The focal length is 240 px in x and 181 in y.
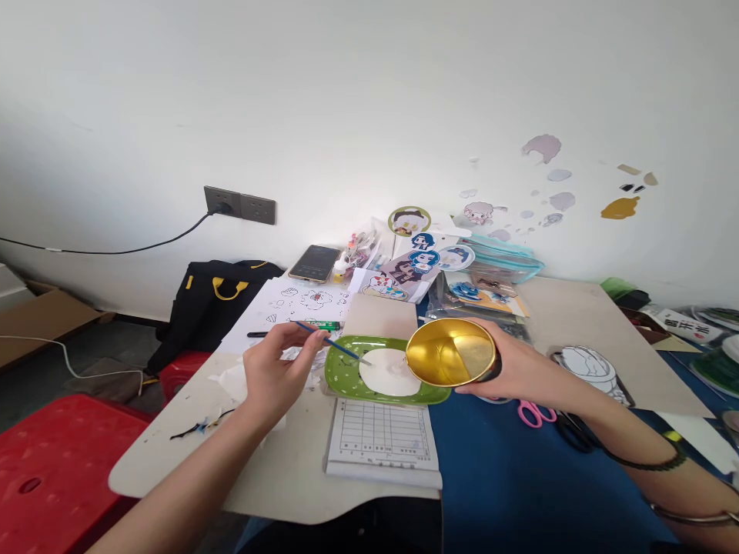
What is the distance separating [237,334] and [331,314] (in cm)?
16.0

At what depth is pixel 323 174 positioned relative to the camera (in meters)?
0.704

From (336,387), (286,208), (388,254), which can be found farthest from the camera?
(286,208)

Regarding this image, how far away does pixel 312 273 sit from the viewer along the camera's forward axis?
51.6cm

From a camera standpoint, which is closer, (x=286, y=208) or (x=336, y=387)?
(x=336, y=387)

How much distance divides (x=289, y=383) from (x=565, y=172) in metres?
0.688

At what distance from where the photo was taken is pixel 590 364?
439 millimetres

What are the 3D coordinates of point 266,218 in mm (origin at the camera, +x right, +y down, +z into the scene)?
(-272, -206, 635)

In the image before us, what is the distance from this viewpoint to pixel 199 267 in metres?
0.715

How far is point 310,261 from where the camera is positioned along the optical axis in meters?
0.543

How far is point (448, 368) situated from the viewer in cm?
35.0

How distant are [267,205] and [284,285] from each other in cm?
29.1

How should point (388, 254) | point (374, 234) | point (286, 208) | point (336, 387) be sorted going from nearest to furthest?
point (336, 387)
point (388, 254)
point (374, 234)
point (286, 208)

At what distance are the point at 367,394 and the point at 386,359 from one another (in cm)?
6.7

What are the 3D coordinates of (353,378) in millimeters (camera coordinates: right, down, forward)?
(-23, 182, 332)

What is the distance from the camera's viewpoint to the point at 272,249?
759 mm

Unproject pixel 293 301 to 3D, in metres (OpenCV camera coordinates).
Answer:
(-0.149, 0.062, 0.480)

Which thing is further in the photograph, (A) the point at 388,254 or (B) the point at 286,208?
(B) the point at 286,208

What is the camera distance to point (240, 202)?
0.603 meters

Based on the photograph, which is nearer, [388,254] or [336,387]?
[336,387]

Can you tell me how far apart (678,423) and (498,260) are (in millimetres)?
439

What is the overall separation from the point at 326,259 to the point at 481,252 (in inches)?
13.30

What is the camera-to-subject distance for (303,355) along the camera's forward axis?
244 mm
